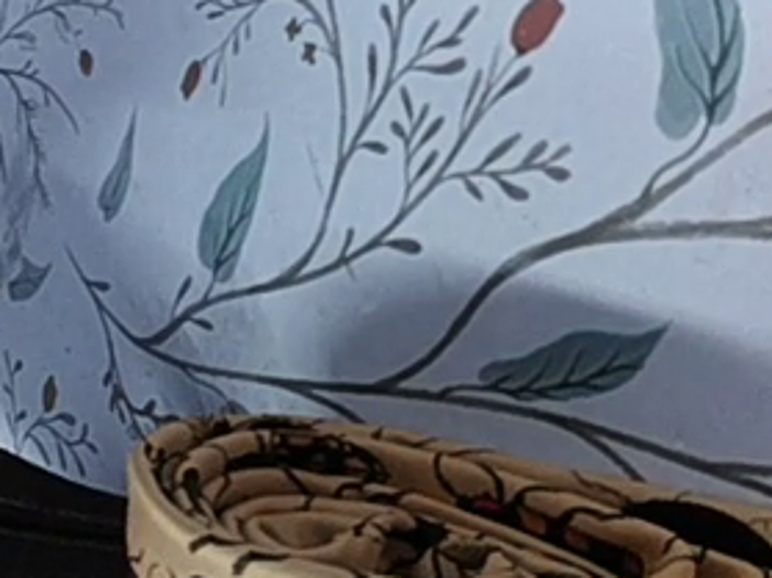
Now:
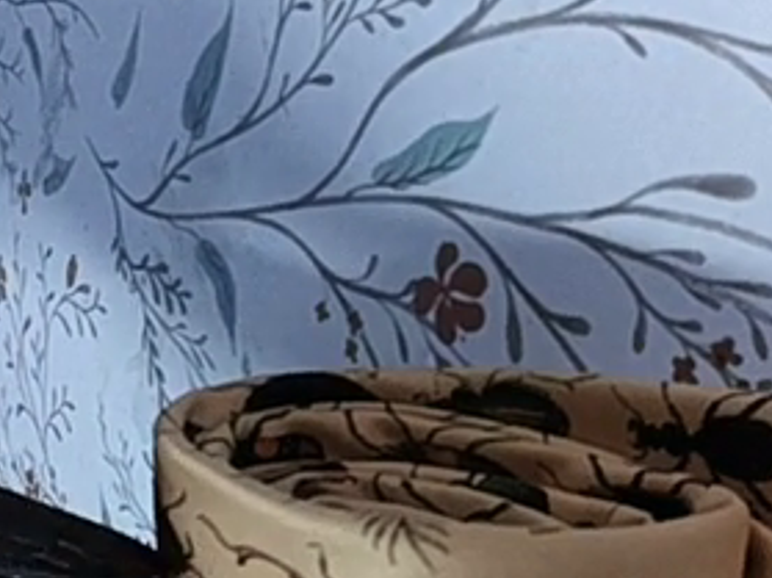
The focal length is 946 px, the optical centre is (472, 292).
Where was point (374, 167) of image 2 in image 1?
[485, 366]
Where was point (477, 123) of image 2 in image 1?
[637, 340]
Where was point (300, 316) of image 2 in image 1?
hidden
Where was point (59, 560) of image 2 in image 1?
moved
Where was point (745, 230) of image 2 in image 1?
out of view
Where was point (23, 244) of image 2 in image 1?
out of view
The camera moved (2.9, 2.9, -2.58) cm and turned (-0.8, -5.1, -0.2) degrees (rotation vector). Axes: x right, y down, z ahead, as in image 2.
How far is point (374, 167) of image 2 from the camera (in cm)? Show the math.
Match in image 1: (485, 366)
Lens distortion: small
Corrected for the turn = (485, 366) rotated by (0.8, 5.1, 0.2) degrees = (569, 353)
Parallax in x = 569 - 374 = 195 px
Pixels from centre = 569 - 472 = 97 px
Depth = (focal length * move right - pixels from centre * move ahead) / parallax = (946 * 2.9 - 97 * (-2.58)) / 195 = (2743.4 - (-250.26)) / 195 = 2993.66 / 195 = 15.4 cm
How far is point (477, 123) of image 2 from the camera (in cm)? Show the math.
Match in image 1: (637, 340)
Lens distortion: small
Corrected for the turn = (637, 340) rotated by (0.8, 5.1, 0.2) degrees = (725, 328)
Parallax in x = 725 - 477 = 248 px
Pixels from centre = 725 - 472 = 253 px
Depth = (focal length * move right - pixels from centre * move ahead) / parallax = (946 * 2.9 - 253 * (-2.58)) / 248 = (2743.4 - (-652.74)) / 248 = 3396.14 / 248 = 13.7 cm
